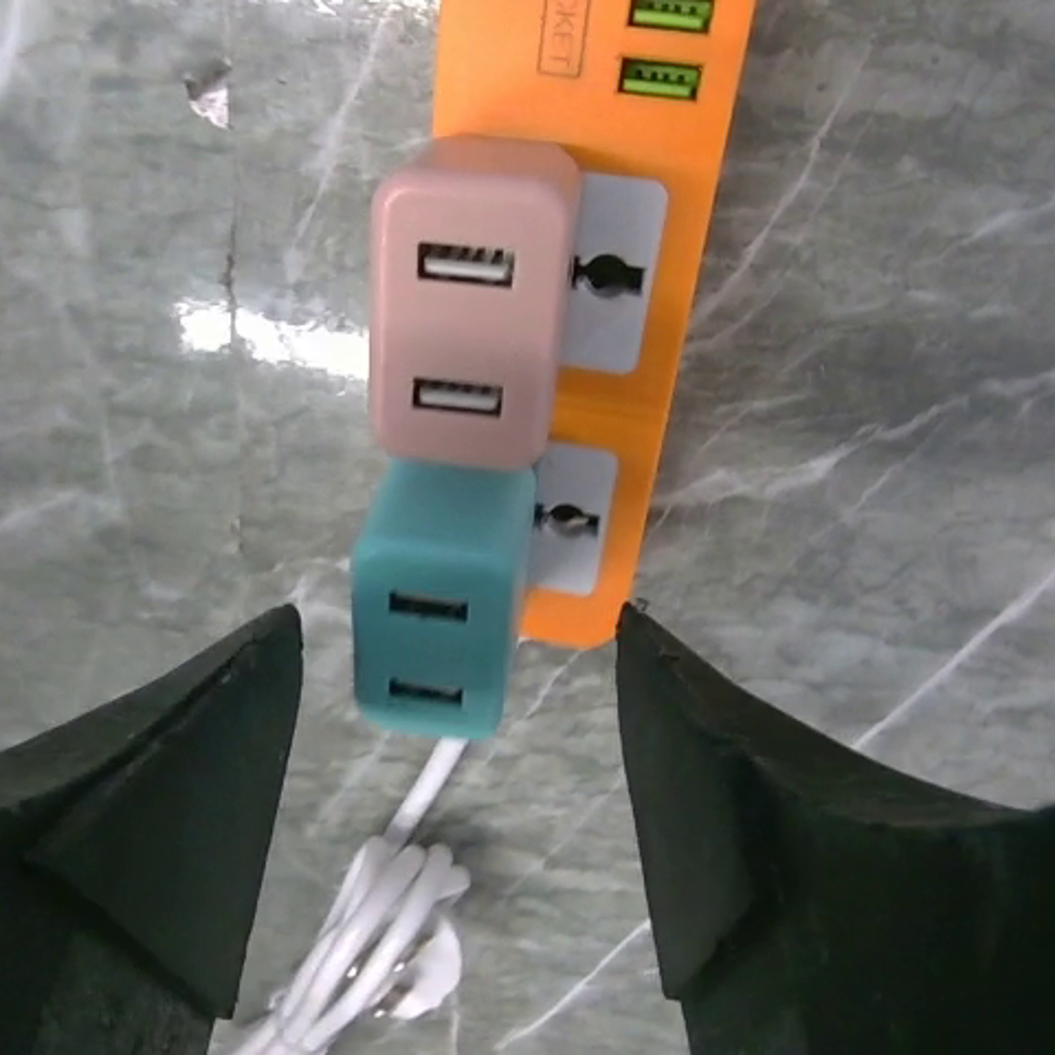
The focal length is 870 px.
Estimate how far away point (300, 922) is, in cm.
30.8
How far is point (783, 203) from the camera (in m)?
0.17
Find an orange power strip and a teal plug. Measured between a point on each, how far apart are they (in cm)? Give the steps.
Orange power strip: pixel (627, 82), depth: about 13.6 cm
Teal plug: pixel (447, 537), depth: about 13.2 cm
Difference in the image plane: about 7.7 cm
Depth difference = 13.6 - 13.2 = 0.4 cm
Total distance = sqrt(difference in the image plane^2 + depth difference^2) = sqrt(7.7^2 + 0.4^2) = 7.7 cm
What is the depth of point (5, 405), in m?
0.23
